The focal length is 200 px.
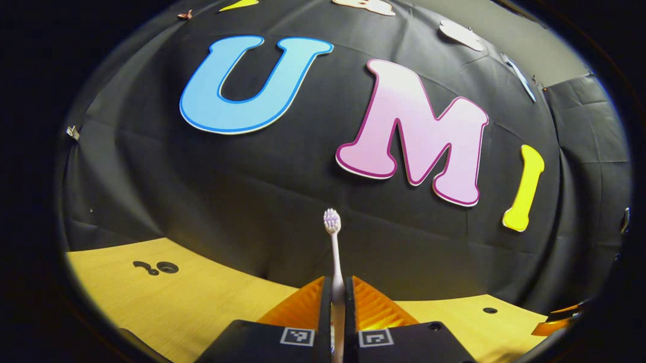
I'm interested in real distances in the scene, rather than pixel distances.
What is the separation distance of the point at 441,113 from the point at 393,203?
0.847ft

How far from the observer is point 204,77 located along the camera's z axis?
0.323 meters

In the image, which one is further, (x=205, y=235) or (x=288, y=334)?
(x=205, y=235)

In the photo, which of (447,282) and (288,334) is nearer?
(288,334)

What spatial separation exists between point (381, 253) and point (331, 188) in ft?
0.603

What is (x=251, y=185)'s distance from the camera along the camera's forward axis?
347 millimetres

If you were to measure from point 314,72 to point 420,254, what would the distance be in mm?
492

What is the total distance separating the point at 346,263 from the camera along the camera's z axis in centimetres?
35.7

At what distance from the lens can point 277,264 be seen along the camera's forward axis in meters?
0.367

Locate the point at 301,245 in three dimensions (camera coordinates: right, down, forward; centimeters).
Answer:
(-4.4, 14.1, 35.8)

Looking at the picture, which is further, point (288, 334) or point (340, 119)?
point (340, 119)

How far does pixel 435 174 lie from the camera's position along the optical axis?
1.136 ft

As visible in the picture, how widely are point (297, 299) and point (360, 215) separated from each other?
27.2 centimetres

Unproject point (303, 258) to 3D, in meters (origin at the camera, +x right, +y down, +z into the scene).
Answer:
(-0.041, 0.176, 0.361)

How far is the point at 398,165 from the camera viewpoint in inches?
13.58

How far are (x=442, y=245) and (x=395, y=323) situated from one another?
377mm

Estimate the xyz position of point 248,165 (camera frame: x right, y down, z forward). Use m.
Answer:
(-0.139, -0.036, 0.344)

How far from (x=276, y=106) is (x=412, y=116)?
27.0cm

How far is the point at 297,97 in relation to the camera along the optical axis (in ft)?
1.110

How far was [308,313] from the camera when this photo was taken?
0.251 feet

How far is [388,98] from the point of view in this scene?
1.127 feet
